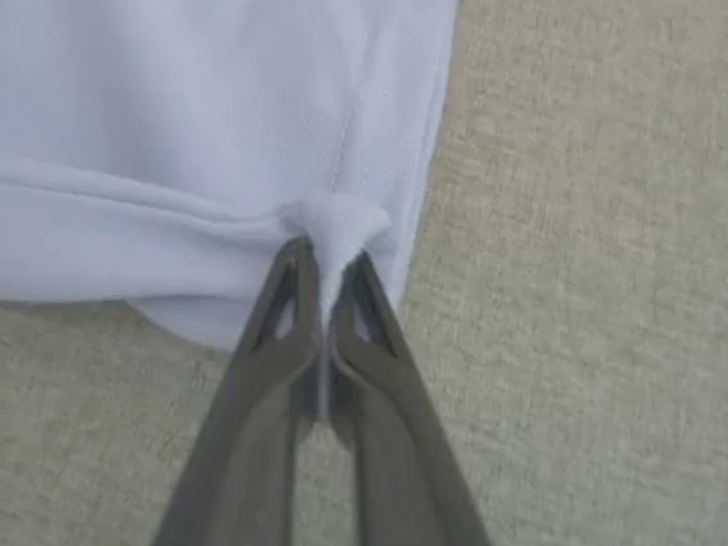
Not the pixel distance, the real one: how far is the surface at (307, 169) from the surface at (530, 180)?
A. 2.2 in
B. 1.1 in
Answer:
A
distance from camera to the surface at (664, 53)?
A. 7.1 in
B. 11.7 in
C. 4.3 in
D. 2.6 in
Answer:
A
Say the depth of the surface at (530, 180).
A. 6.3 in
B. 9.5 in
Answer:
A
